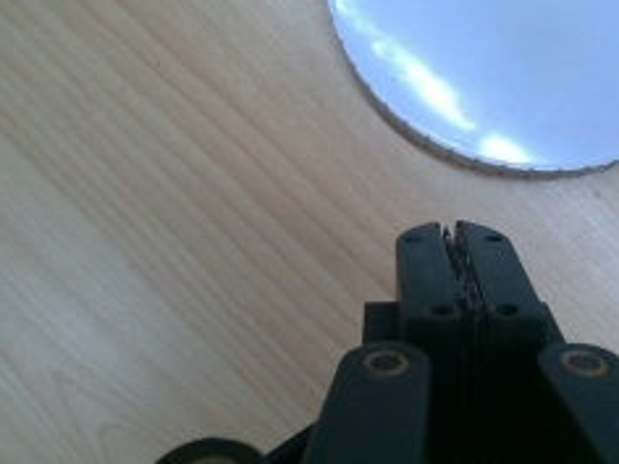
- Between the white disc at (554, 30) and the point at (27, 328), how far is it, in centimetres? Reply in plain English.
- About 24.4 centimetres, straight-line.
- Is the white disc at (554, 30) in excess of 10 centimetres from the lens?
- yes
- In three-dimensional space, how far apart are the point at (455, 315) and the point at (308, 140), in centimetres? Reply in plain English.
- Somewhere around 16.1 centimetres.
